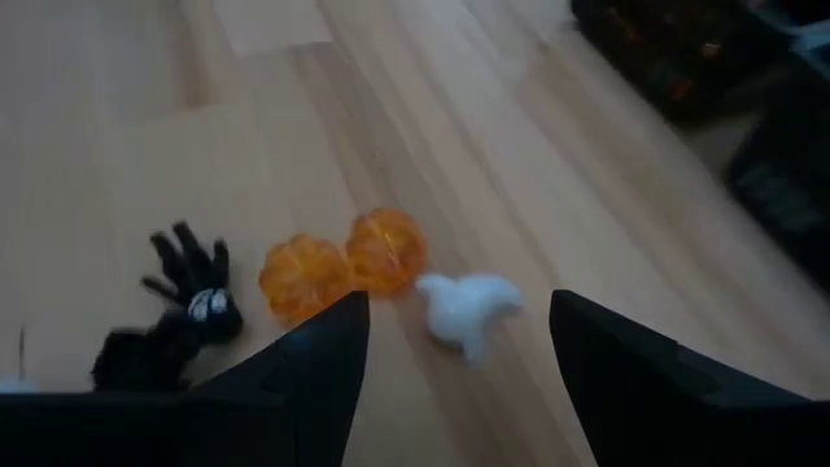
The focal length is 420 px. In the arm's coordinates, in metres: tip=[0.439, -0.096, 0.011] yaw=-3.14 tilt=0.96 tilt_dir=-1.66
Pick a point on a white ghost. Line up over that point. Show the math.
White ghost: pixel (471, 299)
Spot straight below the gripper: (456, 315)
Gap right in the image ≈ 0.004 m
Gap up in the image ≈ 0.005 m
Image right, in the arm's axes = (cos(yaw), sin(yaw)) = (cos(-3.14), sin(-3.14)) = (-1.000, -0.002)
Image up, in the arm's axes = (-sin(yaw), cos(yaw)) = (0.002, -1.000)
Move = gap right · image right + gap up · image up = 0.004 · (-1.000, -0.002) + 0.005 · (0.002, -1.000) = (-0.004, -0.005) m
Goal = tip + move = (0.439, -0.096) + (-0.004, -0.005) = (0.435, -0.101) m
Distance to move = √((-0.004)² + (-0.005)²) = 0.006 m
Already lined up (within 0.02 m)? 0.006 < 0.02, so yes
